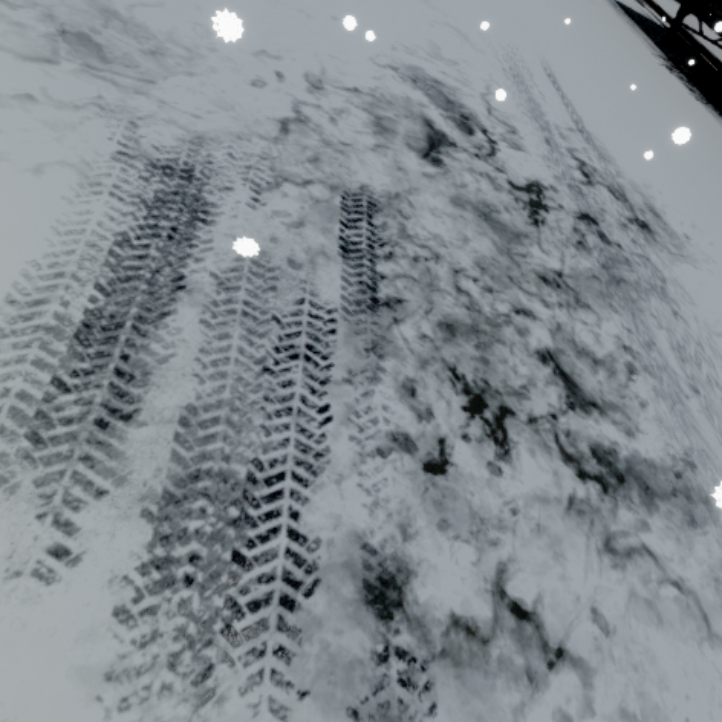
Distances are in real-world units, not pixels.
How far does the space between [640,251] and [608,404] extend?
210cm

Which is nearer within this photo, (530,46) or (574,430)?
(574,430)

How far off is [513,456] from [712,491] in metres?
1.35

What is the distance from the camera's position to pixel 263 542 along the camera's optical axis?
1.79 metres

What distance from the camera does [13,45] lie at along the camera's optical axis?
284 centimetres

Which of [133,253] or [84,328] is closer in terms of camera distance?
[84,328]

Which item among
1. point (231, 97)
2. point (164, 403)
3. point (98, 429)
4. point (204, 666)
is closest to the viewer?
point (204, 666)

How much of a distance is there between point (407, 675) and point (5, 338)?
6.04ft

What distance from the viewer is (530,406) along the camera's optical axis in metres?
2.60

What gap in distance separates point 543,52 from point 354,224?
629cm

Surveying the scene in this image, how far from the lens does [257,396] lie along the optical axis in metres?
2.11

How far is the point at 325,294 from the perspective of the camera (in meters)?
2.56

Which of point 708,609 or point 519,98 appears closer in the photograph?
point 708,609

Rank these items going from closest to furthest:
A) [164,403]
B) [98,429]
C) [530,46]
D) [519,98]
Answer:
[98,429] < [164,403] < [519,98] < [530,46]

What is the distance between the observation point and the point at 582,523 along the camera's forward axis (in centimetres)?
228

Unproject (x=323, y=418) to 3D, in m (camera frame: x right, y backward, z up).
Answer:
(-0.15, -2.15, -0.24)

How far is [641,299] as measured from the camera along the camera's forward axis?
3.67 m

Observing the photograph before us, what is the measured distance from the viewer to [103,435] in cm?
183

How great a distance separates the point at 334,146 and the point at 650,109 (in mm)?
7017

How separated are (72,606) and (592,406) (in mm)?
2526

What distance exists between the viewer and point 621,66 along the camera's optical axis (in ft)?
28.0

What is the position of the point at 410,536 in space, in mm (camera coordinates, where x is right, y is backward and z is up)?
(207, -1981, -684)

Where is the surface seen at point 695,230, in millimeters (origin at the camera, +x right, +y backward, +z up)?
(3714, -4989, 1455)
